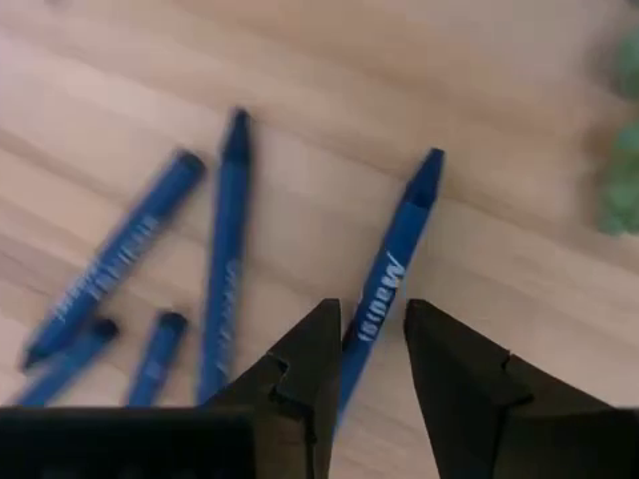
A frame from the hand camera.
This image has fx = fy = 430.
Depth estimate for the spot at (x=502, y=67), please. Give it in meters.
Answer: 0.090 meters
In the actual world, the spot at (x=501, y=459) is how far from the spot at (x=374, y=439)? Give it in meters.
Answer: 0.060 meters
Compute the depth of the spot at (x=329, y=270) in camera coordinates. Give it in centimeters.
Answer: 10.8 centimeters
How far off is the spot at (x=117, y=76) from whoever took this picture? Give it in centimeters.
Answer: 10.9 centimeters
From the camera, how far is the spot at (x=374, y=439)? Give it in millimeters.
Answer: 114 millimeters
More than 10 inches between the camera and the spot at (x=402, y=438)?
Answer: no
